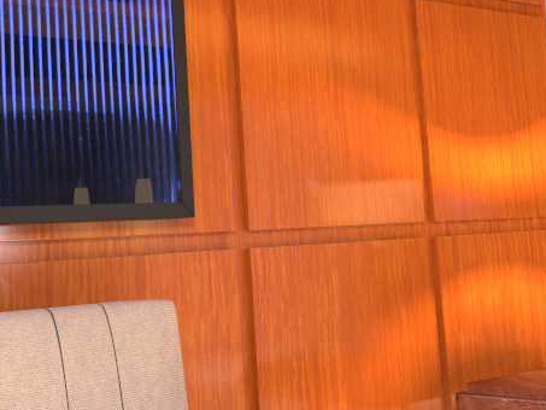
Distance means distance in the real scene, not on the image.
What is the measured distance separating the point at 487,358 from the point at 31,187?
1.81m

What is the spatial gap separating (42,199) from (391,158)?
1301 mm

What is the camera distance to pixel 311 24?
3.25m

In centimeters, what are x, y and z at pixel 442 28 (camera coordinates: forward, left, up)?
(367, -59, 61)

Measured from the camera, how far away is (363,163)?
336 centimetres

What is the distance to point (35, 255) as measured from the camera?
8.56ft

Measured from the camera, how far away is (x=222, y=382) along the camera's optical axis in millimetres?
2939

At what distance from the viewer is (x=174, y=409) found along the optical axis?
2.47 meters

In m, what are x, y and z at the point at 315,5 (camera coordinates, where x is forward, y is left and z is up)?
(3.27, -0.13, 0.62)

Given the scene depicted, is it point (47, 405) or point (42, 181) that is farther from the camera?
point (42, 181)

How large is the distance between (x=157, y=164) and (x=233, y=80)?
43cm

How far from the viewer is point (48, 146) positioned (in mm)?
2565

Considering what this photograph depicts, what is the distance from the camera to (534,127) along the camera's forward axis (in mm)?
3977

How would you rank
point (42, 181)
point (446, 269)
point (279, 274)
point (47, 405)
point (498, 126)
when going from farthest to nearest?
point (498, 126) → point (446, 269) → point (279, 274) → point (42, 181) → point (47, 405)

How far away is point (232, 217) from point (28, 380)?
913mm

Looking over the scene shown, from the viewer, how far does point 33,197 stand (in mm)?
2529

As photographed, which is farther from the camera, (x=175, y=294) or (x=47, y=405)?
(x=175, y=294)

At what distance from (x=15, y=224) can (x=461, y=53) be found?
5.99ft

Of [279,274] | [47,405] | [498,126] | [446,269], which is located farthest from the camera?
[498,126]

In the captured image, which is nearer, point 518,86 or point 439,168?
point 439,168

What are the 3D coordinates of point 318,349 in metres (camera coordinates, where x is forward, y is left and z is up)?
(3.18, -0.13, -0.41)

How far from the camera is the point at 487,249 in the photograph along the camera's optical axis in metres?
3.74

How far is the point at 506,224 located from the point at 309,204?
0.98 m
